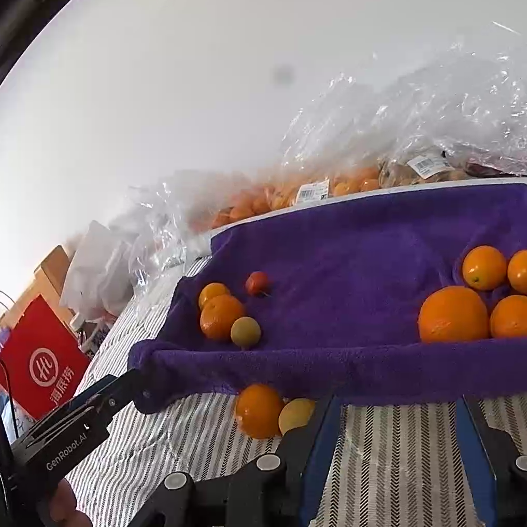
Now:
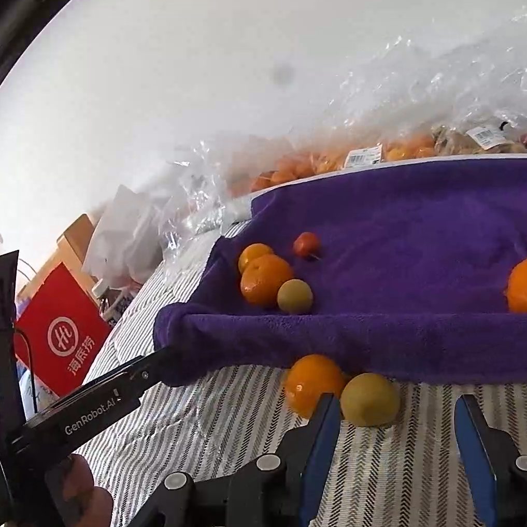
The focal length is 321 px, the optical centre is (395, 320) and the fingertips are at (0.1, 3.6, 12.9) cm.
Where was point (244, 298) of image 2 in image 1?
[203, 335]
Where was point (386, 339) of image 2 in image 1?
[315, 370]
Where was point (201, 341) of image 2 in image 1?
[168, 374]
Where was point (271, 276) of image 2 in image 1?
[225, 315]
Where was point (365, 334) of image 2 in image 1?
[298, 366]
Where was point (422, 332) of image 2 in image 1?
[346, 363]
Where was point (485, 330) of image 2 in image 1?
[404, 358]
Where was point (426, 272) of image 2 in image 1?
[361, 304]
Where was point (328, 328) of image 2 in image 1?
[268, 362]
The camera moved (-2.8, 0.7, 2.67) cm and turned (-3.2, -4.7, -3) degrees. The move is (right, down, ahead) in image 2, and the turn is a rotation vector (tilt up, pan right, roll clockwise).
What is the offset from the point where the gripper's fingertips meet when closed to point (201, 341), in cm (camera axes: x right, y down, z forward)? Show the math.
Match in image 1: (168, 374)
Lens distortion: too large to triangulate
Depth by eye ≈ 19.1 cm
Right of the camera ≈ -13.3 cm
Down from the camera ≈ 1.4 cm
From the fingertips = (right, down, depth) − fingertips = (-13.3, 1.4, 19.1) − (0.1, 3.6, 12.9) = (-13.4, -2.2, 6.2) cm
Would the fingertips close on that exact spot? no
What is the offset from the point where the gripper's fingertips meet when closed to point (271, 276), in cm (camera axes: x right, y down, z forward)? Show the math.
Match in image 1: (225, 315)
Lens distortion: significant, but it mostly cancels in the depth
Without the rotation = (225, 315) rotated by (3.2, 4.7, 3) degrees = (258, 290)
Shift in y = 290 − 276 = 14 px
Pixels from centre = 290 − 320 = -30 px
Depth = (focal length × move down − pixels from centre × move ahead) / shift = (321 × 0.7 − (-30) × 2.67) / 14 = (224.7 − (-80.1)) / 14 = 304.8 / 14 = 21.8 cm
Right of the camera ≈ -9.0 cm
Down from the camera ≈ -3.2 cm
From the fingertips = (right, down, depth) − fingertips = (-9.0, -3.2, 21.8) − (0.1, 3.6, 12.9) = (-9.1, -6.8, 8.9) cm
Would the fingertips close on that exact spot? no
